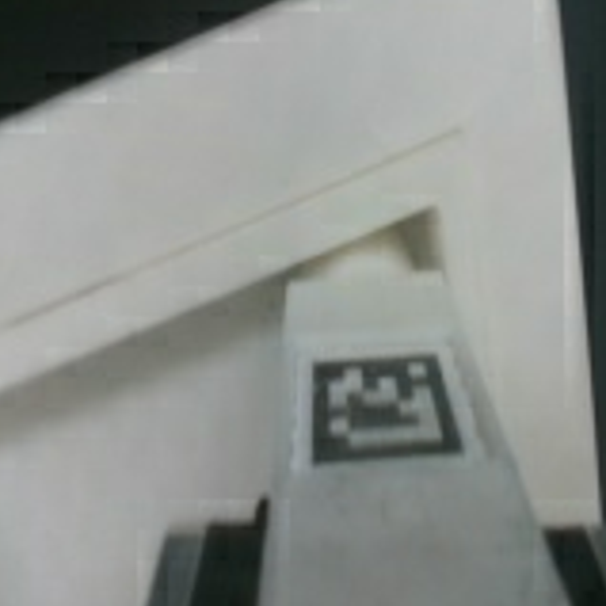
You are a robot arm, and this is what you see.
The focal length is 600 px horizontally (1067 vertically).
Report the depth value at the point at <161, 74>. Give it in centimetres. I'd estimate 10.8 centimeters.
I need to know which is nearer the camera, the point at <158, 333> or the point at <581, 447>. The point at <581, 447> is closer.
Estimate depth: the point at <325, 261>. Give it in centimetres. The point at <325, 261> sits about 11.9 centimeters away.
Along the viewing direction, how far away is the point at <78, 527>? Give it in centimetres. The depth is 15.6 centimeters.
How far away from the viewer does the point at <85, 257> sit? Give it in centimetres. That's 11.5 centimeters.
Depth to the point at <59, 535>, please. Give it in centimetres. Maybe 15.6 centimeters.
